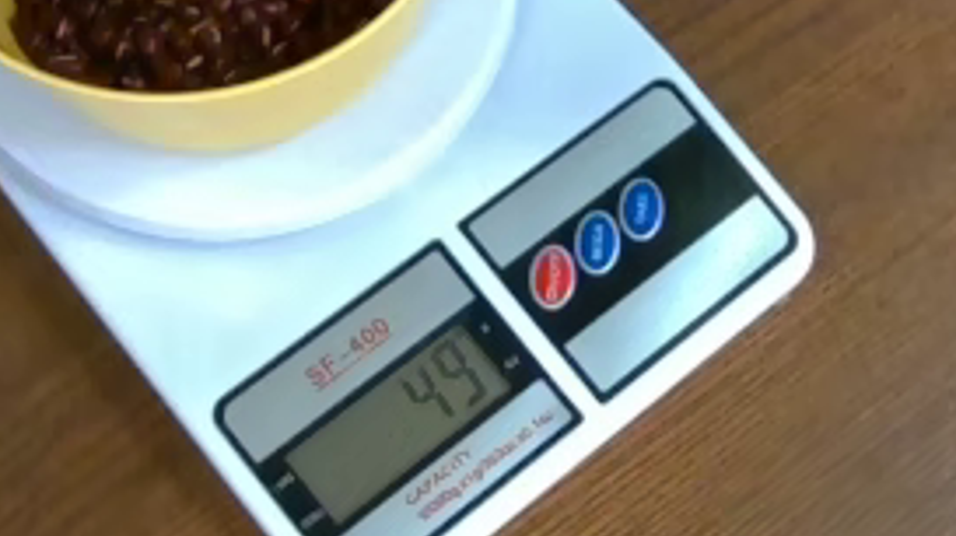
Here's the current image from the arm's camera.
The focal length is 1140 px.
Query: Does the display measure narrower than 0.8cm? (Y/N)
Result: N
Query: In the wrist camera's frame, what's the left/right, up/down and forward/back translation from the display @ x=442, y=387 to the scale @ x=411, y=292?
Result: left by 0.8cm, up by 2.3cm and forward by 0.2cm
